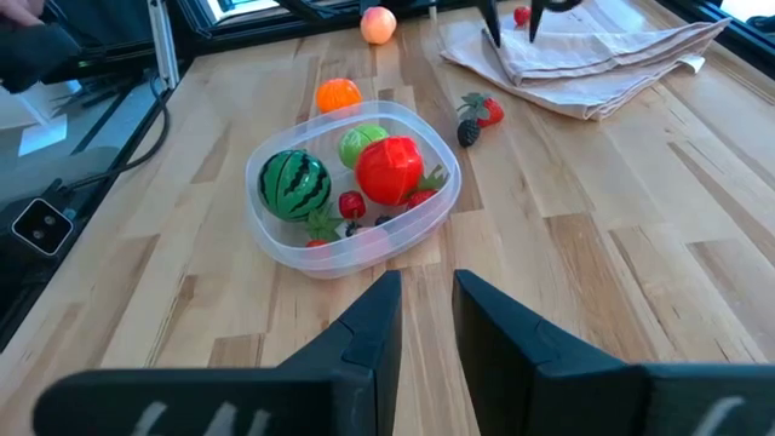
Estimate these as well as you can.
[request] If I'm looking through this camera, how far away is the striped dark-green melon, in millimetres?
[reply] 304 mm
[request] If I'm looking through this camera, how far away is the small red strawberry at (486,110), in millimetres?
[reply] 393 mm
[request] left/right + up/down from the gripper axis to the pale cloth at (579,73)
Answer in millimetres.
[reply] right 195 mm, up 57 mm
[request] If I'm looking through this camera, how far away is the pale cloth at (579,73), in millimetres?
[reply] 440 mm
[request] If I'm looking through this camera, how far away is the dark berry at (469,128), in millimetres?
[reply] 384 mm
